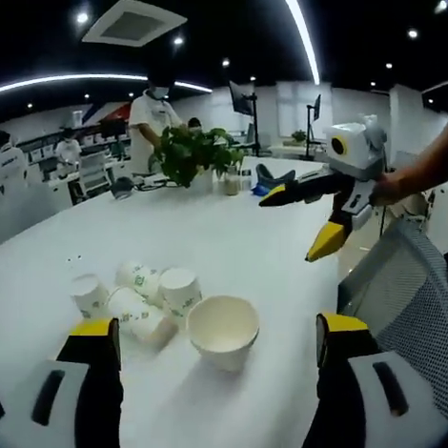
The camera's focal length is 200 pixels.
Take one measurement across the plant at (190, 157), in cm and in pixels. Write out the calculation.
Real size ≈ 37.7 cm
Opposite edges: (153, 157), (242, 159)
Size in the image = √((242 − 153)² + (159 − 157)²) = 89 px
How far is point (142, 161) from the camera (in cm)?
142.0
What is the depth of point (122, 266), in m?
0.32
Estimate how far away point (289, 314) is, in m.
0.29
